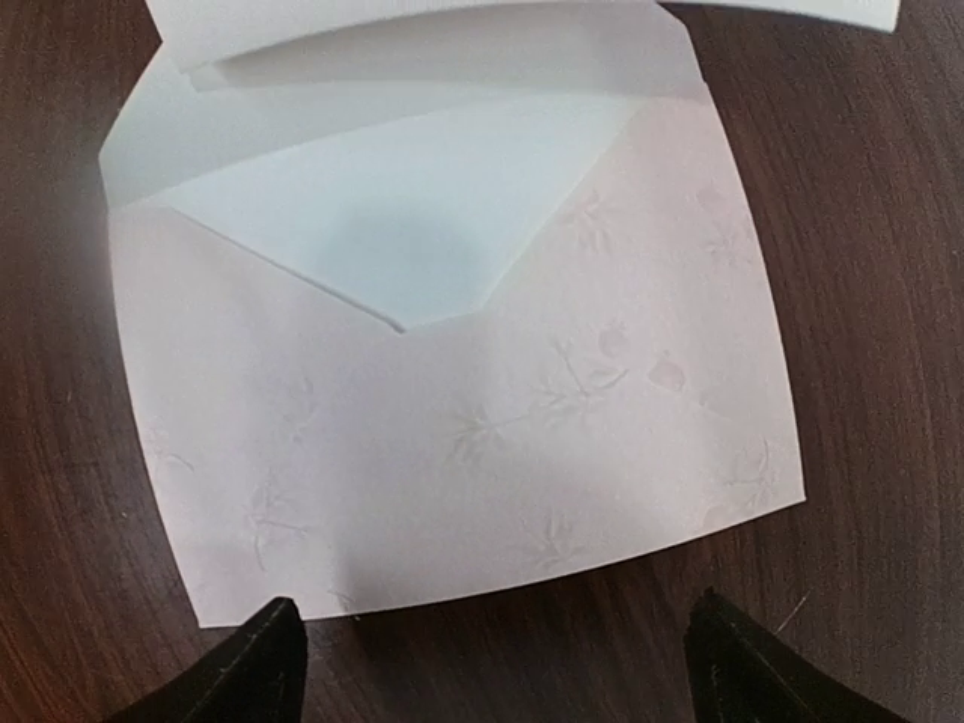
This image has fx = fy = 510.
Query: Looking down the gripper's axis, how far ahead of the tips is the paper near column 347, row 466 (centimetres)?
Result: About 2.9cm
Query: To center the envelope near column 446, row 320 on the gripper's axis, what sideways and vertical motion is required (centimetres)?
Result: Left: 1.1cm, up: 5.0cm
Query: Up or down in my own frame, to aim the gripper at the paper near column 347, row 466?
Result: Up
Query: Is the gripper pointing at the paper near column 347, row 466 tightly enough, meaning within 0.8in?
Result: Nope
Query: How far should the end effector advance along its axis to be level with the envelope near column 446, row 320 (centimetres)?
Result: About 4.3cm
